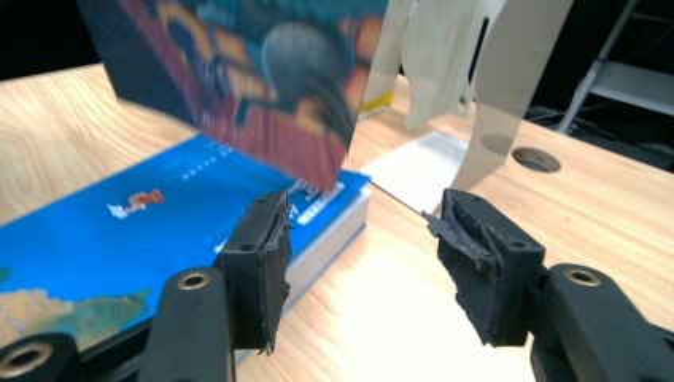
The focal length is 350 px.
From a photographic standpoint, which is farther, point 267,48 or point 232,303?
point 267,48

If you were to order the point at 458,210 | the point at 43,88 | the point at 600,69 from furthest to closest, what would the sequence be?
1. the point at 600,69
2. the point at 43,88
3. the point at 458,210

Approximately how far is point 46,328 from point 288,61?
0.178 metres

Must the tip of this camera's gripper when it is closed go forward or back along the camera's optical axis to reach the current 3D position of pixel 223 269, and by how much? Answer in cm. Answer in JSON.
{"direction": "back", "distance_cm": 4.2}

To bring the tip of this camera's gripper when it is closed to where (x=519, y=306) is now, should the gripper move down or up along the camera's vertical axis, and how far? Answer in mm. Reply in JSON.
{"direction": "down", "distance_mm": 18}

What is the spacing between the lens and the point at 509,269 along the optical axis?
0.071 m

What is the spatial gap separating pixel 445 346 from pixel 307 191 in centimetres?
13.0

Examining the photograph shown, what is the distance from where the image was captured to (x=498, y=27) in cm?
20.2

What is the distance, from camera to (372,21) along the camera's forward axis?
0.532ft

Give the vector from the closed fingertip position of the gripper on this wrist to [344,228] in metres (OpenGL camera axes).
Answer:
(-0.003, -0.019, -0.127)

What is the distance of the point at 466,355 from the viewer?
7.77 inches

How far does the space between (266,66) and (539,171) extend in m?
0.295

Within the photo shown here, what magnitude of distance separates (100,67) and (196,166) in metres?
0.358

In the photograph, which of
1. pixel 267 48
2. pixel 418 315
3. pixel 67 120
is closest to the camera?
pixel 267 48

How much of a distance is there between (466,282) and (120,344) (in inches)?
3.00

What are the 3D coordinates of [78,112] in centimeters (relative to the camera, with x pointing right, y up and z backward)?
(-29.2, 9.0, -38.9)

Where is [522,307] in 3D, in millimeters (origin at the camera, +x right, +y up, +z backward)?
(40, -25, -73)

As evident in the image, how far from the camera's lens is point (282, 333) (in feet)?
0.662

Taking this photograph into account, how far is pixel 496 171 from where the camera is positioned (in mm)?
345

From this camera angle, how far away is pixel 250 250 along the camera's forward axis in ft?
0.231

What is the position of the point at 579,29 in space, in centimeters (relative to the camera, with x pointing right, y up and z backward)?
(110.8, 73.7, -156.3)

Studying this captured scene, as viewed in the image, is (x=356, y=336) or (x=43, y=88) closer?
(x=356, y=336)

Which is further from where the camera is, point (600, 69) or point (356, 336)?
point (600, 69)

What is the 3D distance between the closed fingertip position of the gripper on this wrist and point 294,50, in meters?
0.113

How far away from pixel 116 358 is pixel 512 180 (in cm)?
34.6

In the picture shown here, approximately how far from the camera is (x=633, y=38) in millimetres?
1544

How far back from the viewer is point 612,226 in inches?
11.40
